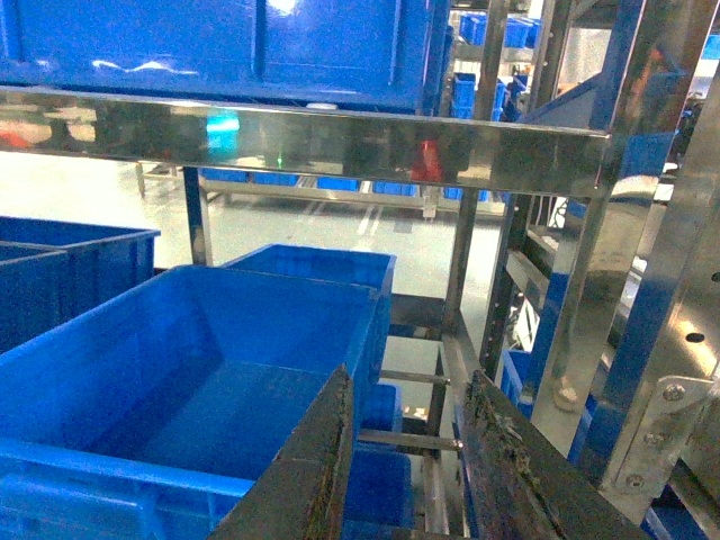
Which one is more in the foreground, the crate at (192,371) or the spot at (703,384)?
spot at (703,384)
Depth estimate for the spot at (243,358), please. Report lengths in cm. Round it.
74
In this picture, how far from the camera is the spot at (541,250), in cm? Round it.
90
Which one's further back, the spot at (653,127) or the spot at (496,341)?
spot at (496,341)
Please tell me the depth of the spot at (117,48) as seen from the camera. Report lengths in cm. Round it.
33
